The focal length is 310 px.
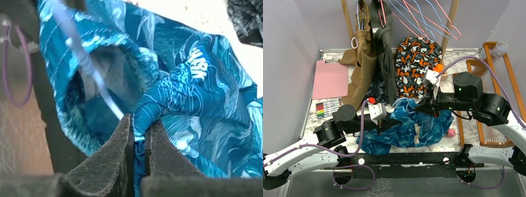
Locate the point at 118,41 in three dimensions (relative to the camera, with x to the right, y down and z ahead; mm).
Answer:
(-6, -27, 147)

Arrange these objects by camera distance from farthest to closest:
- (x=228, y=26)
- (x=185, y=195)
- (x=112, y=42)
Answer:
(x=228, y=26) > (x=112, y=42) > (x=185, y=195)

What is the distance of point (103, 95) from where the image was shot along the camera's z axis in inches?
6.16

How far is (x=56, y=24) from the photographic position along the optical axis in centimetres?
16.2

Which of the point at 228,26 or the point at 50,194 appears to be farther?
the point at 228,26

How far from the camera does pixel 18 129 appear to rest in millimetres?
559

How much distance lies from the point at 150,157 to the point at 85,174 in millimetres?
22

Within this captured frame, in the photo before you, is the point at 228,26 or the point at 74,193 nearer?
the point at 74,193

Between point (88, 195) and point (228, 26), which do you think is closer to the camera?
point (88, 195)

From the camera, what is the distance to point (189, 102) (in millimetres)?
153

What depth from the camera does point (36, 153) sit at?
1.774 ft

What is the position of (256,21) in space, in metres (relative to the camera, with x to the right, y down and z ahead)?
(0.200, -0.123, 0.474)

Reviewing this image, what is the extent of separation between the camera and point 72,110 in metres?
0.160

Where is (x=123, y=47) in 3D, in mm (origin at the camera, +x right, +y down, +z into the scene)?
(-4, -25, 150)

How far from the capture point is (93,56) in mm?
147

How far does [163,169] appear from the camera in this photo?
83 mm

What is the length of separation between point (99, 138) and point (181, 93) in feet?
0.177

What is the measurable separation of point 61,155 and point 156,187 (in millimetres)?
517

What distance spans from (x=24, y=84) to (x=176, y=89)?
18.89 inches

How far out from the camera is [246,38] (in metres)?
0.500

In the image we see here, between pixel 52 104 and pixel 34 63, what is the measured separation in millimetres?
89

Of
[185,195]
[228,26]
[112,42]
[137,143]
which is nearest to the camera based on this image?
[185,195]

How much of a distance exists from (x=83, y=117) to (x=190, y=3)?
0.446m
